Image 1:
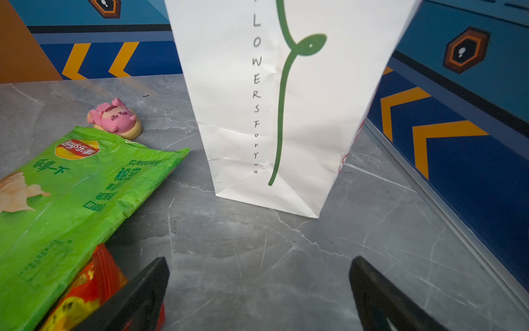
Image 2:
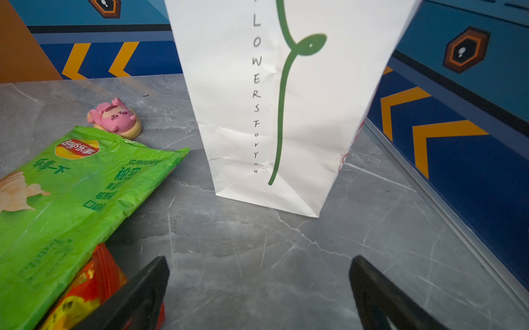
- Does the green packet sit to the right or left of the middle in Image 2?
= left
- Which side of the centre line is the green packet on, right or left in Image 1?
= left
